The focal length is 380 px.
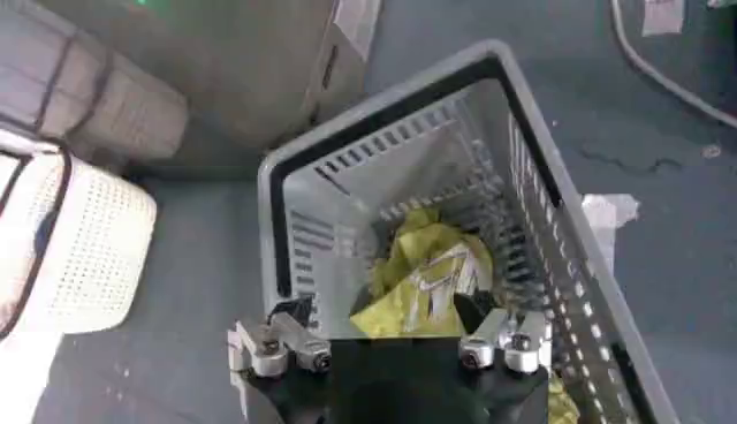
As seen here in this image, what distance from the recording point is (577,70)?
1.714 ft

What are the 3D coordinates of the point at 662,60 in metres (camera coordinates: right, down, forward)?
(0.370, -0.197, 0.476)

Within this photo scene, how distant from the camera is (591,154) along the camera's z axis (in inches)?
19.19

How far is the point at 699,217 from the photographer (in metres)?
0.419

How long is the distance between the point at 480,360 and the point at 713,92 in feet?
1.705

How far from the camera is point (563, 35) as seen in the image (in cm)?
54.5

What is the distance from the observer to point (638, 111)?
475mm

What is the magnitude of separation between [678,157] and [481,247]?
24.9 centimetres

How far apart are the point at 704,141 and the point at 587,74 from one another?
0.524 ft

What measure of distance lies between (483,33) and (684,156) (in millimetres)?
333

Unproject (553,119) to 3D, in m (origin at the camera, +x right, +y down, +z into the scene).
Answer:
(0.252, -0.134, 0.518)

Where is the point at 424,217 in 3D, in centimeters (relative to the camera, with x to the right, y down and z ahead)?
(7.6, 0.0, 53.1)

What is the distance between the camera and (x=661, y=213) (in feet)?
1.433

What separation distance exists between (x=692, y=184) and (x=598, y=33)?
24.1 cm

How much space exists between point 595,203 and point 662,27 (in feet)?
0.811

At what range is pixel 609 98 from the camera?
0.495m

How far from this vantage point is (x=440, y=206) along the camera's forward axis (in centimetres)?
53.3

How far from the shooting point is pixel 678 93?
17.95 inches
